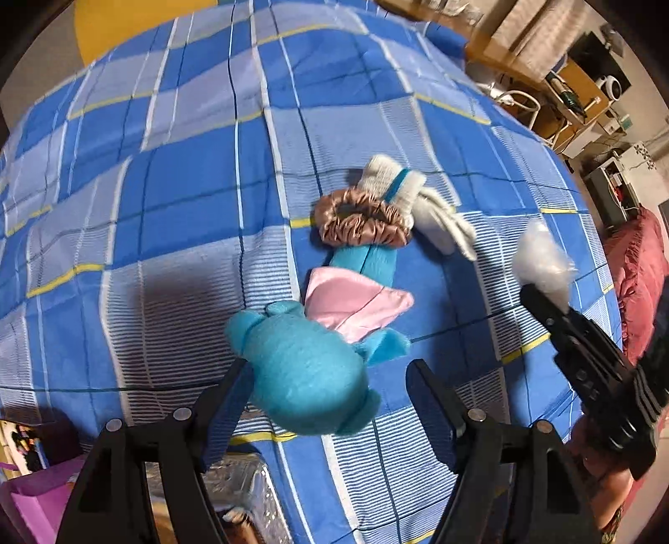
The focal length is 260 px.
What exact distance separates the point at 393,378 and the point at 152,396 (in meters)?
0.193

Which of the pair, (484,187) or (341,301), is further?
(484,187)

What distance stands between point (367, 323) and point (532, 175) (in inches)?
14.88

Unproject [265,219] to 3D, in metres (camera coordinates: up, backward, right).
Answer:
(0.059, -0.199, -0.051)

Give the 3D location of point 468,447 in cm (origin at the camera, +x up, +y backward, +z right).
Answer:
(-4.7, -6.0, 4.3)

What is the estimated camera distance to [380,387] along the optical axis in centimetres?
18.5

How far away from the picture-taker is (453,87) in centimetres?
26.9

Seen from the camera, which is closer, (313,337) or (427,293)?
(313,337)

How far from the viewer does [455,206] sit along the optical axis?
0.231 metres

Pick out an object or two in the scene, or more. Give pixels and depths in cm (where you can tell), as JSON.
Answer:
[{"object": "purple bag", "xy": [33, 498]}, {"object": "pink cloth", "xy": [351, 301], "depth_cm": 16.1}, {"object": "brown satin scrunchie", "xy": [359, 224], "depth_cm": 17.3}, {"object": "knotted white sock", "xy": [401, 188], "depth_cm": 17.7}, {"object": "blue plush toy", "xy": [301, 368], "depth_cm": 11.5}, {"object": "blue checked bedspread", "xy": [188, 188], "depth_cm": 19.9}]

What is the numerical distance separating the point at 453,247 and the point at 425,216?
0.114ft

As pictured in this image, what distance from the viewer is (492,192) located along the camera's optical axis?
0.247m

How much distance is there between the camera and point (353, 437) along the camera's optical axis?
0.569ft

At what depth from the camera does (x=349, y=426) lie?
12.2 cm

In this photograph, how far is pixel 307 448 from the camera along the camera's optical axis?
0.166 m

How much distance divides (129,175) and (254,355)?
247 mm

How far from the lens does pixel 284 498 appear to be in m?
0.150

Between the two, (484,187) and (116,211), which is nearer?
(116,211)
